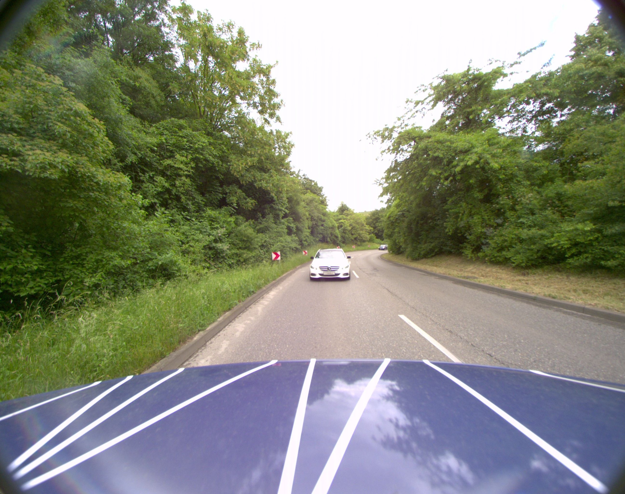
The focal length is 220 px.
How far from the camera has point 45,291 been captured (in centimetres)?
348

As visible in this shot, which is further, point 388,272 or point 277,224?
point 277,224

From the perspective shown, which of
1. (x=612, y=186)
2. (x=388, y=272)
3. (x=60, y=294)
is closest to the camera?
(x=60, y=294)

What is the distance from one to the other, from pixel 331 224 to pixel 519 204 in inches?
1305

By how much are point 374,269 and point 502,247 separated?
713 cm

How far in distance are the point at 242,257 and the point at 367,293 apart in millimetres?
6850

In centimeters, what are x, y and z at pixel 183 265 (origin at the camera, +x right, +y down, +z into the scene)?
(-463, 59, 781)

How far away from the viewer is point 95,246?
4.23 meters

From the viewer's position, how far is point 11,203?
350cm

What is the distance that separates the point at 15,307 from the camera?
363 centimetres

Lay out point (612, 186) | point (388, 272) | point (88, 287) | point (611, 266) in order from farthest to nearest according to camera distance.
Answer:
point (388, 272) > point (611, 266) > point (612, 186) > point (88, 287)

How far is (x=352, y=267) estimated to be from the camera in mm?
17044

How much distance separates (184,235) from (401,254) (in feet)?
80.4

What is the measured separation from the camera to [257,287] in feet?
24.3

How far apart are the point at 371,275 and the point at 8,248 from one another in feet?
38.7

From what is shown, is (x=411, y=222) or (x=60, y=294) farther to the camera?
(x=411, y=222)

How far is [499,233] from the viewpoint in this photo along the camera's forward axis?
9472mm

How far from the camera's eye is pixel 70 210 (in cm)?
330

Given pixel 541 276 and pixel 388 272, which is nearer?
pixel 541 276

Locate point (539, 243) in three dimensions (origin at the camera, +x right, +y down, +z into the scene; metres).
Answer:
(8.07, -0.21, 7.86)

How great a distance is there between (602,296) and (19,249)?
11.7 m

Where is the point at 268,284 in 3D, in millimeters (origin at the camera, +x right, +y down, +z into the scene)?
(-1782, 1375, 8734)

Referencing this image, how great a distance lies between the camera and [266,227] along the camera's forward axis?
49.6ft
